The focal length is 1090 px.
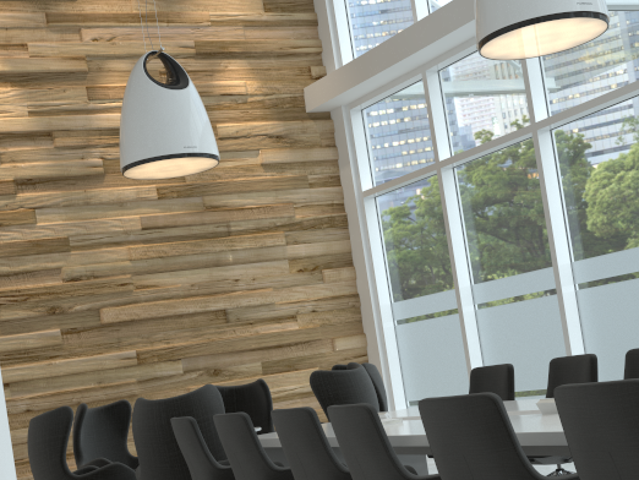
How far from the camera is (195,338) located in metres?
12.5

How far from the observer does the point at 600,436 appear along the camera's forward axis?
3451mm

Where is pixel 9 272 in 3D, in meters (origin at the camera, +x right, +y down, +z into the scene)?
(-3.36, 0.36, 11.80)

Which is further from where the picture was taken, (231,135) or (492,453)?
(231,135)

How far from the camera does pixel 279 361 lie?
509 inches

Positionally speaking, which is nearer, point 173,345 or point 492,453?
point 492,453

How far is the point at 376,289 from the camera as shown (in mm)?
13288

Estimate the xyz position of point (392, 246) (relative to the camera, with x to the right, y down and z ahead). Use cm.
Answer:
(88, 9, 1324)

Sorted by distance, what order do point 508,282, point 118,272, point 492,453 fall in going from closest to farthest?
1. point 492,453
2. point 508,282
3. point 118,272

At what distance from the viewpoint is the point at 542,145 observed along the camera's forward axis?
35.3ft

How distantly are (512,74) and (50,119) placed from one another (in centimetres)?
505

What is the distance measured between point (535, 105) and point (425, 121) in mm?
1977

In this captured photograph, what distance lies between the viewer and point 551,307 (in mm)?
10958

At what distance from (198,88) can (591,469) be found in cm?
1010

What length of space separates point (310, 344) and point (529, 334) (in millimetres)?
2977

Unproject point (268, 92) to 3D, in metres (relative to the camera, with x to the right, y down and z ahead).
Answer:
(-0.62, -1.78, 13.45)

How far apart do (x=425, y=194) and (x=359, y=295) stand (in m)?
1.66

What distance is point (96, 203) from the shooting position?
12.3 m

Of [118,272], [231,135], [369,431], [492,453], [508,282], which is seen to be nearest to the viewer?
[492,453]

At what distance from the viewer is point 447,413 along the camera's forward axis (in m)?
4.03

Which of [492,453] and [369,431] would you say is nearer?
[492,453]

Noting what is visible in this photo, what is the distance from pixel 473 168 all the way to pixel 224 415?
6.44m

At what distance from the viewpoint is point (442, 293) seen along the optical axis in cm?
1247
